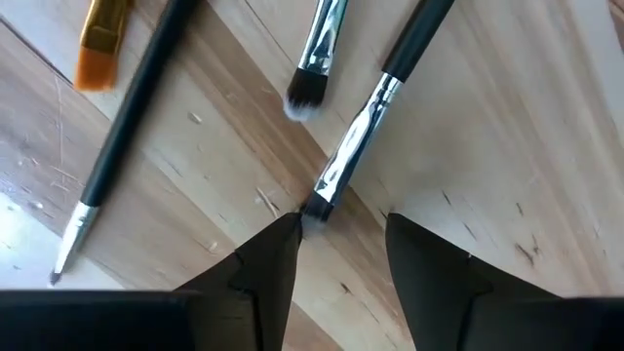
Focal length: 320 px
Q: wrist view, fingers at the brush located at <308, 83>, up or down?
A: Up
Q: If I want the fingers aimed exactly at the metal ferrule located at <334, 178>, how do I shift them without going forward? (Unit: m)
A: 0.00 m to the left, then 0.02 m up
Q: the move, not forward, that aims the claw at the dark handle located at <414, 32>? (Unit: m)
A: 0.02 m to the right, then 0.06 m up
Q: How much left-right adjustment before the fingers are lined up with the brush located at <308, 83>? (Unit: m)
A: 0.01 m to the left
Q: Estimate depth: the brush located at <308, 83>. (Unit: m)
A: About 0.08 m
